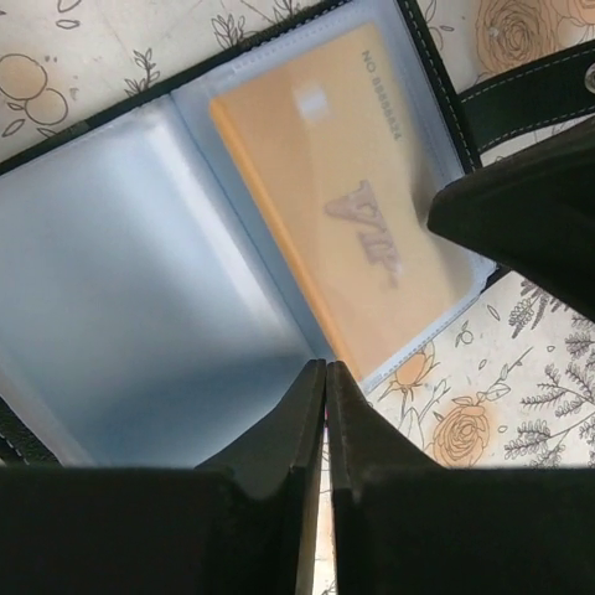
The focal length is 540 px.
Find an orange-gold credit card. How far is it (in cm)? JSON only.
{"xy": [315, 127], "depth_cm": 13.8}
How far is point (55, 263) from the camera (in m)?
0.12
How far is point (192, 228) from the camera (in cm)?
13.2
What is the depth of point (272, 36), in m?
0.14
